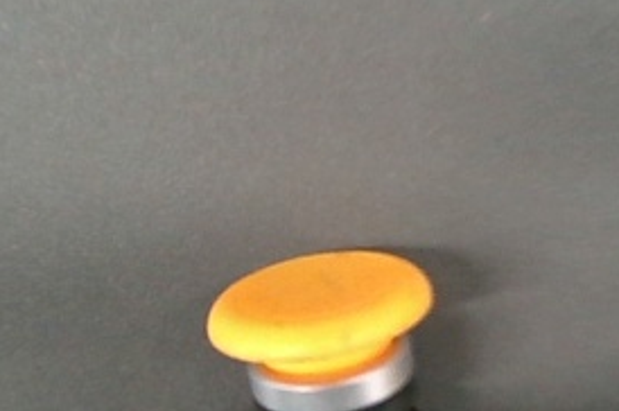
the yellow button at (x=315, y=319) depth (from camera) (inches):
5.9
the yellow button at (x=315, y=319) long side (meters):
0.038
